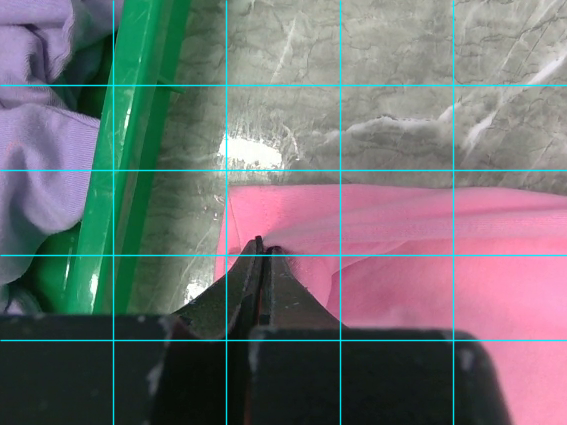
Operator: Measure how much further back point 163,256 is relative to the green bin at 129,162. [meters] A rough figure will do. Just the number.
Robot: 0.06
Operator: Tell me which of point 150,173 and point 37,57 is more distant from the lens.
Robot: point 150,173
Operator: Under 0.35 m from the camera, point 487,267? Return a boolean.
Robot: True
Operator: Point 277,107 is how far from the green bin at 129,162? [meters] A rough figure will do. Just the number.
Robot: 0.08
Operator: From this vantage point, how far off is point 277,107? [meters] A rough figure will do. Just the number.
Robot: 0.18
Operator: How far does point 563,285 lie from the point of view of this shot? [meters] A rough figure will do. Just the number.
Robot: 0.18
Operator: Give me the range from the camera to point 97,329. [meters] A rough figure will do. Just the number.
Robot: 0.03
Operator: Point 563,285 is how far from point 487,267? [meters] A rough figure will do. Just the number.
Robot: 0.04
